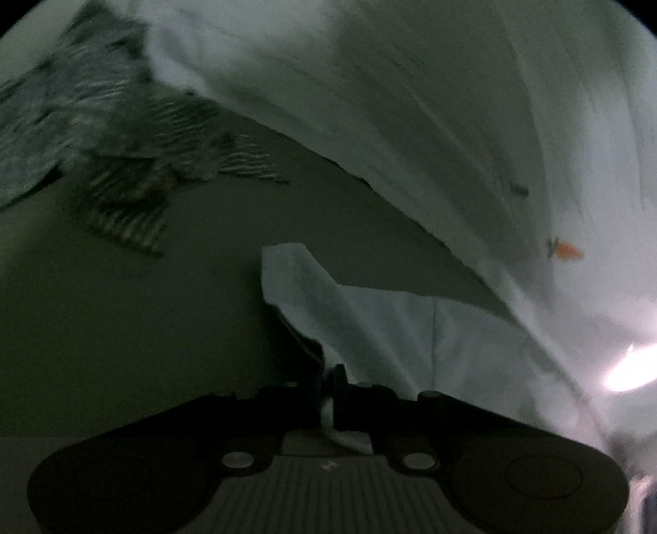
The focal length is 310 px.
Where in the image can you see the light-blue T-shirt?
(368, 311)

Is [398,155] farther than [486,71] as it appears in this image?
Yes

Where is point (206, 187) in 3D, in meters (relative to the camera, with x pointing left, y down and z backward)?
(0.118, -0.109, -0.282)

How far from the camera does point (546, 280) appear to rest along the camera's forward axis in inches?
13.95

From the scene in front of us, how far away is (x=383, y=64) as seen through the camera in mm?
295

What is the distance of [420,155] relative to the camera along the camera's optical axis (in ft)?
1.145

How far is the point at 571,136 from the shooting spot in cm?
24.8

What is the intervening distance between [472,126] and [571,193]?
0.151 meters

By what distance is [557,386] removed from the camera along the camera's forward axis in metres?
0.455

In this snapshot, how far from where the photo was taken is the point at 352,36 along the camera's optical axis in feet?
0.931

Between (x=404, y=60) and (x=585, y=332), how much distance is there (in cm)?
46.9

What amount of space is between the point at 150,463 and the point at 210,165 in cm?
31.0

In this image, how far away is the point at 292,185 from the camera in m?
0.353

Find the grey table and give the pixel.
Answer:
[124, 320]

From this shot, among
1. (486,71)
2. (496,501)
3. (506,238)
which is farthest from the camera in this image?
(506,238)

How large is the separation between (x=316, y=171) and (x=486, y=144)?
0.223 meters

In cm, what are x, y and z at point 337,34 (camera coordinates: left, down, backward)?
(-1.4, -32.7, -28.7)

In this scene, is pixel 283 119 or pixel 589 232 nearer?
pixel 589 232

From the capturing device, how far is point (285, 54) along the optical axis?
0.319 metres
